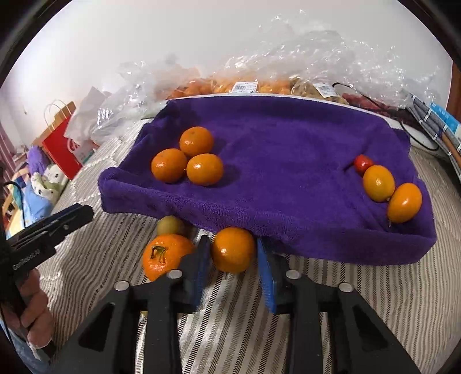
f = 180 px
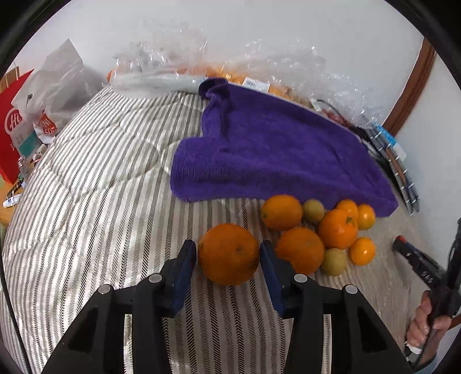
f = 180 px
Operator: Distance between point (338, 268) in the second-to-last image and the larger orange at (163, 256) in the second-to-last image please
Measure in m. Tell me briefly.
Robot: roughly 0.127 m
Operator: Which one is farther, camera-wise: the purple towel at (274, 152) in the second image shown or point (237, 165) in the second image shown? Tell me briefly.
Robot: I think the purple towel at (274, 152) in the second image shown.
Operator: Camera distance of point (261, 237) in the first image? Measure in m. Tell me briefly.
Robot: I'd say 0.113 m.
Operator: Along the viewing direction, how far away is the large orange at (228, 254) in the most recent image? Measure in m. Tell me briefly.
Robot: 0.104 m, roughly.
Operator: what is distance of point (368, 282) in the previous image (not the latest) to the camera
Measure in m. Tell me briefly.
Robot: 0.097 m.
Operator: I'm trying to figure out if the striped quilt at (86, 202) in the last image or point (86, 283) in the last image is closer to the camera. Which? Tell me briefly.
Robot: Looks like point (86, 283) in the last image.
